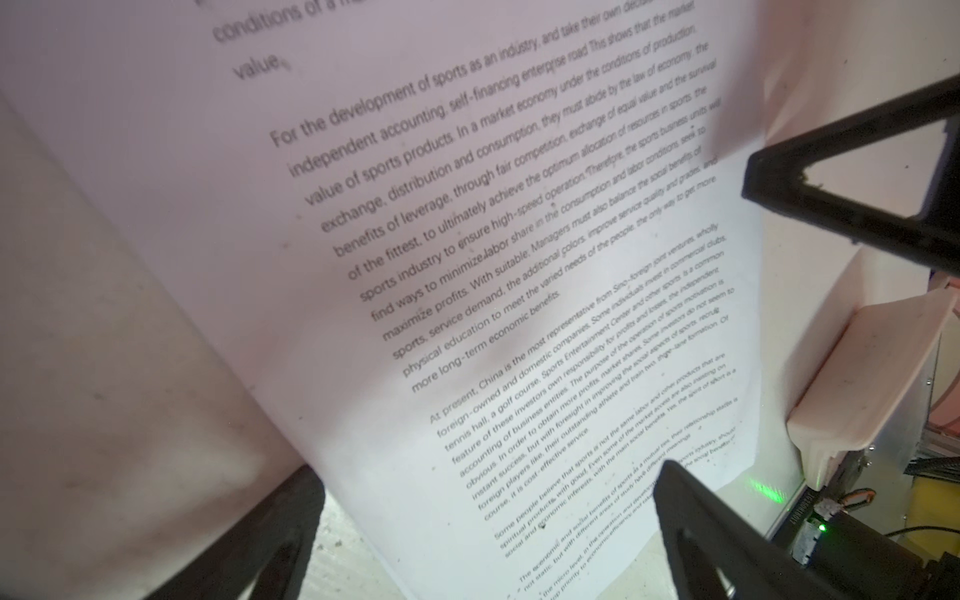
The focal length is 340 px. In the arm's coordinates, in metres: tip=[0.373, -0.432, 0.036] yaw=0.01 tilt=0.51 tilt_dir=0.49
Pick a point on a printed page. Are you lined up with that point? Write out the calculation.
Printed page: at (425, 198)
Where the gripper would land: (448, 438)
Error right in the image ≈ -0.006 m
Error up in the image ≈ 0.074 m
Image right, in the arm's axes = (cos(yaw), sin(yaw)) = (cos(0.01), sin(0.01)) = (1.000, 0.010)
Image up, in the arm's axes = (-sin(yaw), cos(yaw)) = (-0.010, 1.000)
Move = error right × image right + error up × image up = -0.006 × (1.000, 0.010) + 0.074 × (-0.010, 1.000) = (-0.007, 0.074) m
Target = tip + move = (0.373, -0.432) + (-0.007, 0.074) = (0.366, -0.358) m
Distance to move = √((-0.007)² + 0.074²) = 0.074 m
Lined up (within 0.02 m)? 0.074 ≥ 0.02, so no
